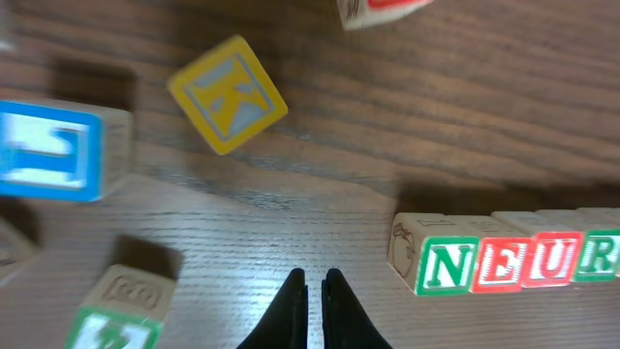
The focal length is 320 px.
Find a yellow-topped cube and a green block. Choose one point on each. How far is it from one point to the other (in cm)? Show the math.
Yellow-topped cube: pixel (223, 88), depth ≈ 10.6 cm
Green block: pixel (449, 251), depth ≈ 14.2 cm
Difference across the image ≈ 11.2 cm
Depth difference = 14.2 - 10.6 = 3.6 cm
Straight-line distance = √(difference across the image² + depth difference²) = √(11.2² + 3.6²) = 11.8 cm
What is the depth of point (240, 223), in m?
0.150
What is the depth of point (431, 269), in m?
0.142
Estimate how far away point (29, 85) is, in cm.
12.0
